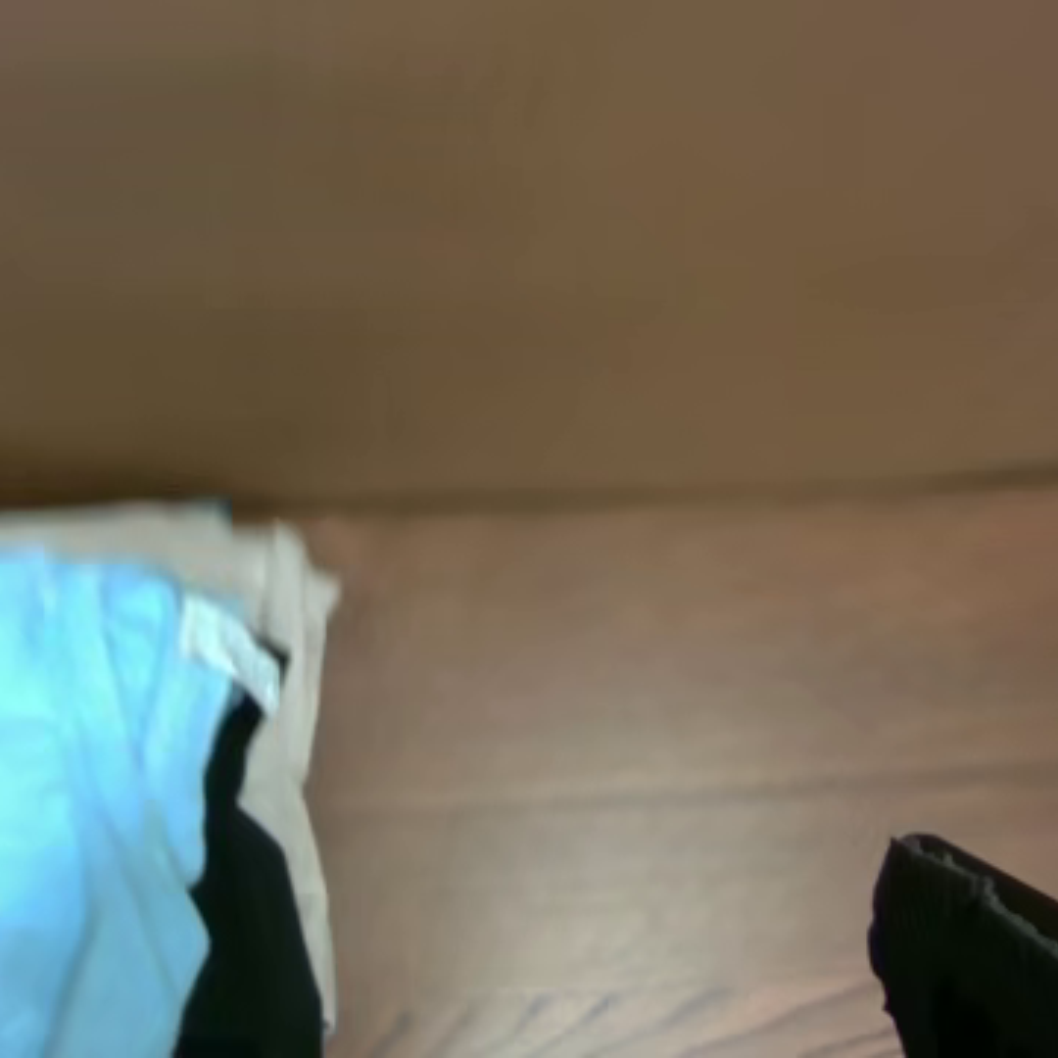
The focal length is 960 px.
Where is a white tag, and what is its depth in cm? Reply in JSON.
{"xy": [216, 636], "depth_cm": 34.3}
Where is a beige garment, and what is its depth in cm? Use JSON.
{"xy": [248, 568], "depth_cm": 45.4}
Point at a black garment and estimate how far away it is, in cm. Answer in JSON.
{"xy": [254, 1009], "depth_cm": 32.8}
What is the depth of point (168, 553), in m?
0.450
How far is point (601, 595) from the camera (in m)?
0.526
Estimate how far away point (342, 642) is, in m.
0.510
